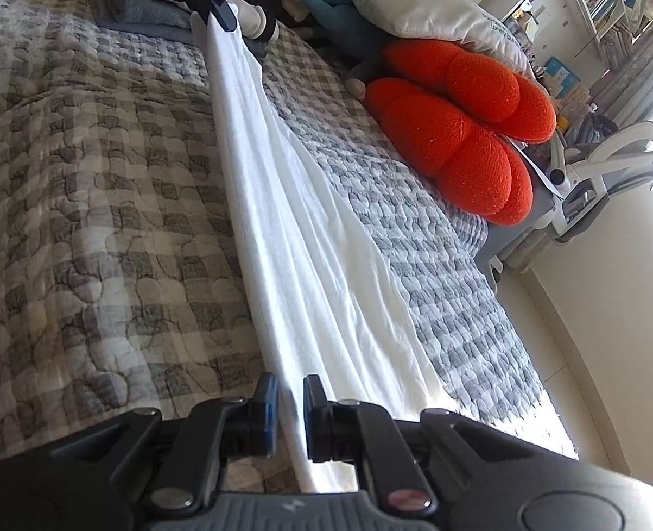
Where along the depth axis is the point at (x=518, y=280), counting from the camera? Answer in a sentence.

The point at (x=518, y=280) is at a depth of 211.6 cm.

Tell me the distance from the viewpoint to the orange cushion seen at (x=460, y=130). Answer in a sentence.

Looking through the camera, the orange cushion seen at (x=460, y=130) is about 57.0 cm away.

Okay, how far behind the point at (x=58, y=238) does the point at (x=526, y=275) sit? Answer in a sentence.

Depth-wise, the point at (x=526, y=275) exceeds the point at (x=58, y=238) by 196.8 cm.

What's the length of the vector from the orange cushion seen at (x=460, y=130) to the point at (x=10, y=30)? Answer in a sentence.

The straight-line distance between the orange cushion seen at (x=460, y=130) and the point at (x=10, y=30) is 59.8 cm.

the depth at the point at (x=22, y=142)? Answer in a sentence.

The point at (x=22, y=142) appears at a camera distance of 20.3 cm.

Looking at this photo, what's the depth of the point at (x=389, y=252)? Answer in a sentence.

Measured from the camera, the point at (x=389, y=252) is 37.3 cm away.

